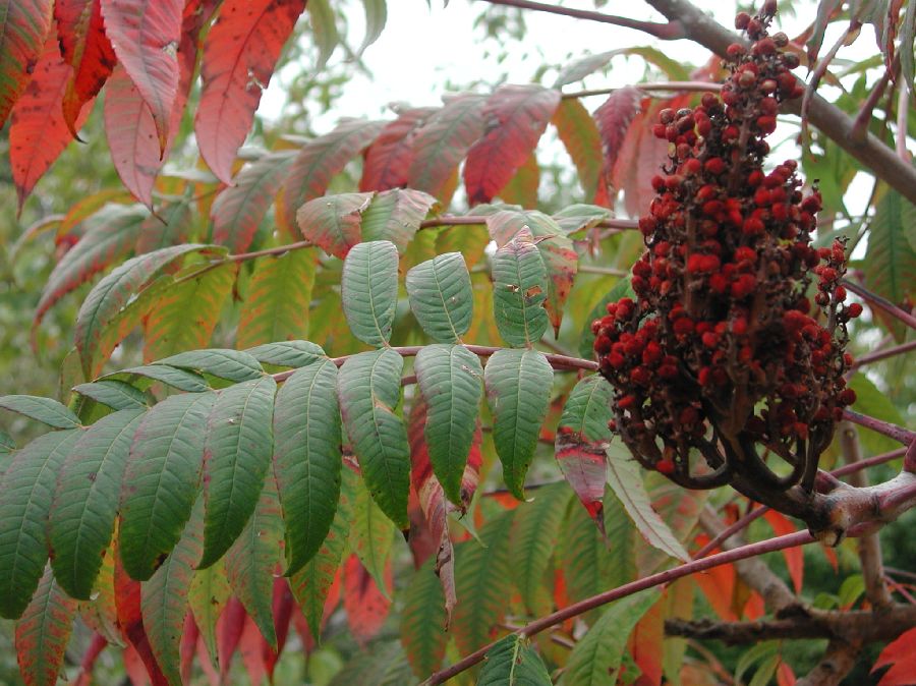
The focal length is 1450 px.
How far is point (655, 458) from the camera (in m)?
0.504
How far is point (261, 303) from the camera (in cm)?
72.6
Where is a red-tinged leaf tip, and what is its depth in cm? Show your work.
Position in the image: (40, 121)
Edge pixels: (19, 211), (56, 36)
Apparent size = sqrt((56 - 19)**2 + (211 - 36)**2) = 179 px
True size ~ 8.1 cm
Depth = focal length * true size / apparent size = 1450 * 8.1 / 179 = 65.6 cm
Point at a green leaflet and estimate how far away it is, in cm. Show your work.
Position in the image: (306, 458)
Edge pixels: (300, 568), (310, 364)
Apparent size = sqrt((310 - 300)**2 + (568 - 364)**2) = 204 px
True size ~ 7.4 cm
Depth = focal length * true size / apparent size = 1450 * 7.4 / 204 = 52.6 cm
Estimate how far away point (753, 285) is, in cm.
47.9
